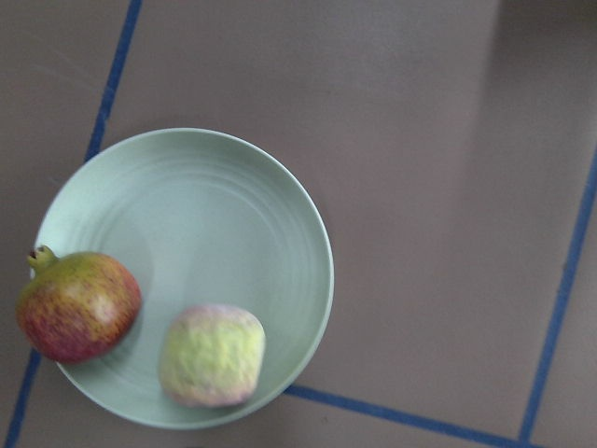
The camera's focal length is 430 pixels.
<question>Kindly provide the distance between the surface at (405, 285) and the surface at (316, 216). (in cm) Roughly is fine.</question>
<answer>roughly 9 cm</answer>
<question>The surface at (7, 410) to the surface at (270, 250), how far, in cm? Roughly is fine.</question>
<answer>roughly 25 cm</answer>
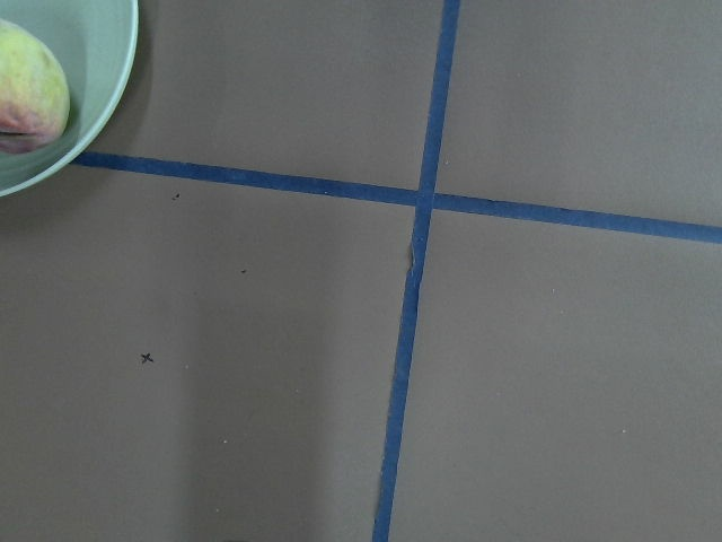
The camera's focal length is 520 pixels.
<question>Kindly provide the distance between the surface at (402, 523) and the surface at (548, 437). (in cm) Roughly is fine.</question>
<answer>roughly 11 cm</answer>
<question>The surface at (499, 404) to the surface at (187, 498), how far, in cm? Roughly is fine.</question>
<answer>roughly 22 cm</answer>
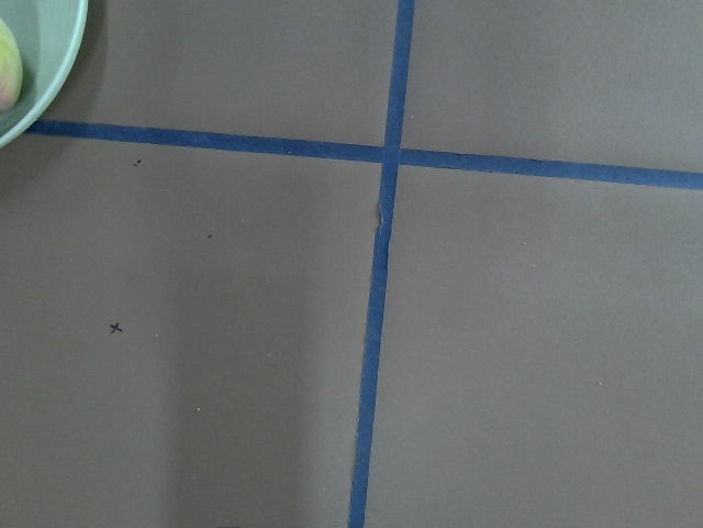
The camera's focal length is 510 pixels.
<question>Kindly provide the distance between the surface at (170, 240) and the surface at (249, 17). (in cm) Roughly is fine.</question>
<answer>roughly 15 cm</answer>
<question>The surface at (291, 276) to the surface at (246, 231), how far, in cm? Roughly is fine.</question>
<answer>roughly 4 cm</answer>
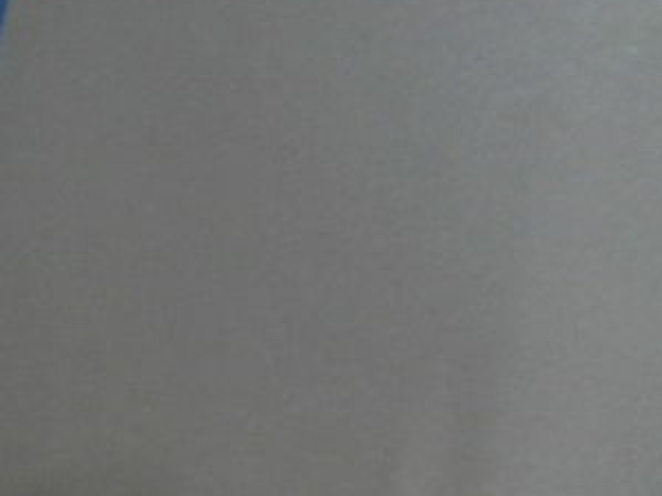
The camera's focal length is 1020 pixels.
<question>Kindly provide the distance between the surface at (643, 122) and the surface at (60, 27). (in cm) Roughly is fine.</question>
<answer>roughly 13 cm</answer>
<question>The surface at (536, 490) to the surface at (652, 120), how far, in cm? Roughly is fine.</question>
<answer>roughly 9 cm</answer>
